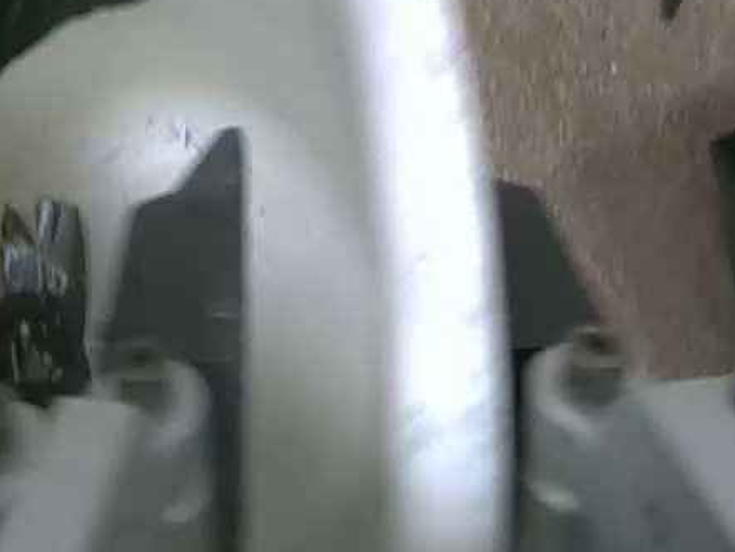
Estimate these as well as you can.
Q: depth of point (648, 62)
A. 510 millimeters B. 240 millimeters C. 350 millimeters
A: C.
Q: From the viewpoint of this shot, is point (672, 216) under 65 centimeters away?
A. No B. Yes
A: B.
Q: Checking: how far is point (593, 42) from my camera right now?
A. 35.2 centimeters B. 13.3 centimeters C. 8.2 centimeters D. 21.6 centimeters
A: A.
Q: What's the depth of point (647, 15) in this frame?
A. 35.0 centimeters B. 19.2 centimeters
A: A.
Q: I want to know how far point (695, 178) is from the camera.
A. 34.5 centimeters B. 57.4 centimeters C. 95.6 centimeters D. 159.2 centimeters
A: A.
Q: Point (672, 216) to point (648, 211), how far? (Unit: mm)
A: 9 millimeters
